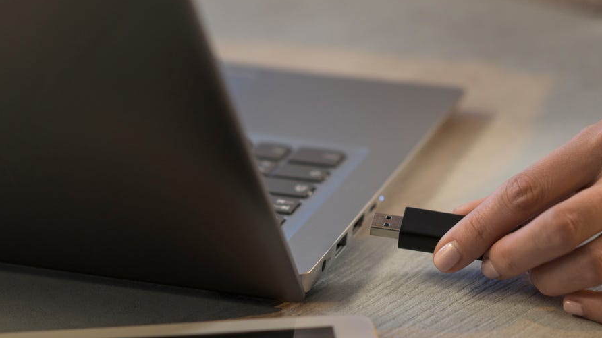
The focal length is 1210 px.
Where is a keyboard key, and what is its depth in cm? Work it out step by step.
Position in the image: (317, 156)
Opposite edges: (289, 157), (343, 157)
Span in pixels = 343 - 289 = 54 px
True span ≈ 2.6 cm
Distance = focal length * true span / span in pixels = 1210 * 2.6 / 54 = 58.3 cm
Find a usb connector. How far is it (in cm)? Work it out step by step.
Position in the image: (414, 228)
Opposite edges: (370, 229), (463, 216)
Span in pixels = sqrt((463 - 370)^2 + (229 - 216)^2) = 94 px
True span ≈ 3.8 cm
Distance = focal length * true span / span in pixels = 1210 * 3.8 / 94 = 48.9 cm
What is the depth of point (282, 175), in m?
0.564
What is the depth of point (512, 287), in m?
0.499
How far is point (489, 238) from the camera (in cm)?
48.4
